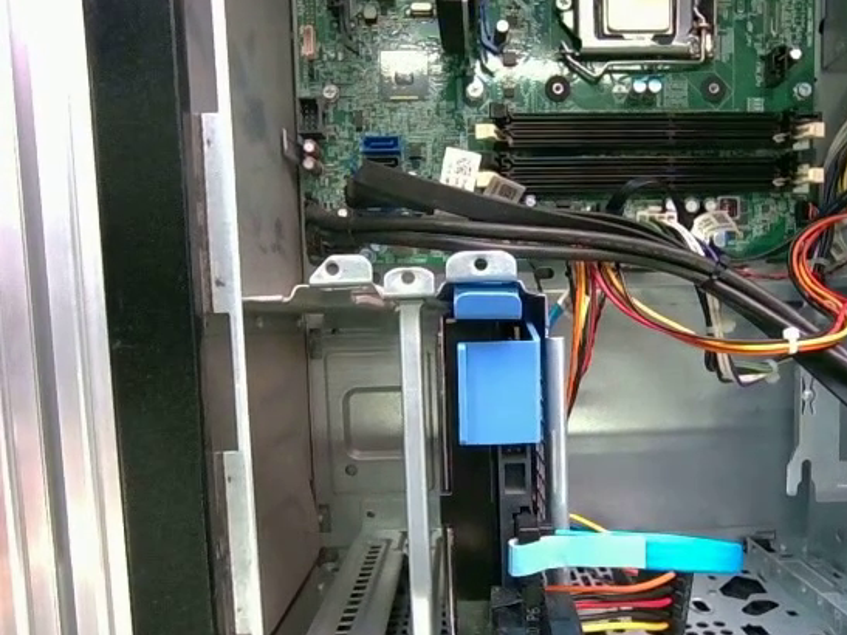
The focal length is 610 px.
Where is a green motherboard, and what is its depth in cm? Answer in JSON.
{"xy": [366, 39], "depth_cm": 28.0}
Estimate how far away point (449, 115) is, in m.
0.285
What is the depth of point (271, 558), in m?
0.221
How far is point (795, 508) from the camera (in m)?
0.326
